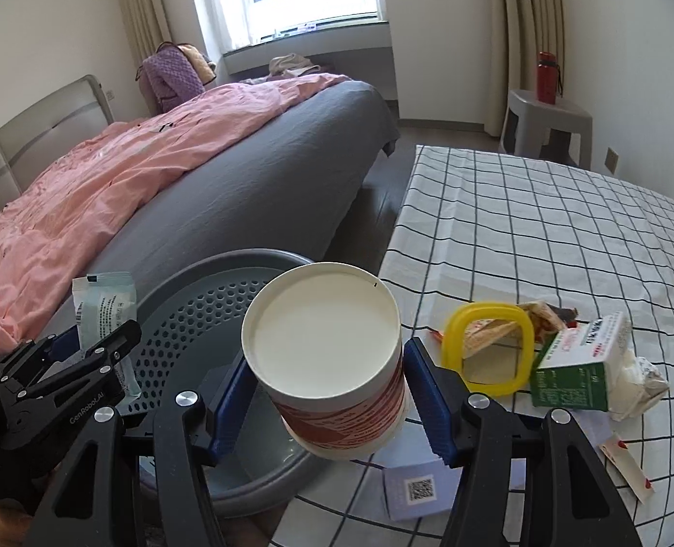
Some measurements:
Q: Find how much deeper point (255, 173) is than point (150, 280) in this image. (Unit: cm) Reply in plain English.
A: The depth of point (255, 173) exceeds that of point (150, 280) by 16.2 cm.
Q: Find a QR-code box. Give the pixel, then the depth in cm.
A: (415, 489), 11.8 cm
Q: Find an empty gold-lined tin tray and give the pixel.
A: This image doesn't seem to have an empty gold-lined tin tray in it.
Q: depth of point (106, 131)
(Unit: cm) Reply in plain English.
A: From the viewpoint of this photo, point (106, 131) is 135.8 cm away.
